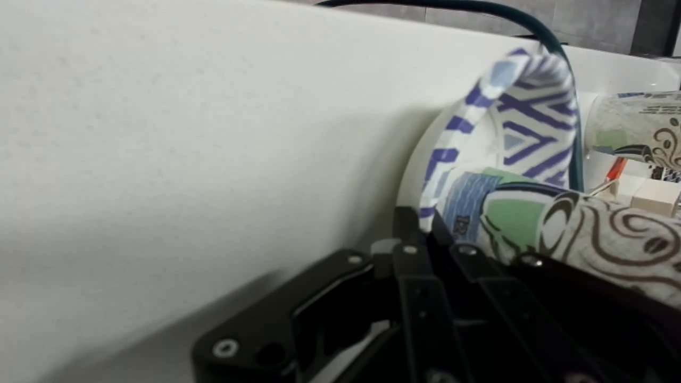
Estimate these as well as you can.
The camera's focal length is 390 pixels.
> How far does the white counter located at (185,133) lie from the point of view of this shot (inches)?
Approx. 4.4 inches
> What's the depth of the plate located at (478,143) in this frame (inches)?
Approx. 8.8 inches
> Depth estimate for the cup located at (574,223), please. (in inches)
Approx. 5.9 inches
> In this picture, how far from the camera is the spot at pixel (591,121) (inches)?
Approx. 15.7 inches
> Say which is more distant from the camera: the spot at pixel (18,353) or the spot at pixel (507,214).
The spot at pixel (507,214)
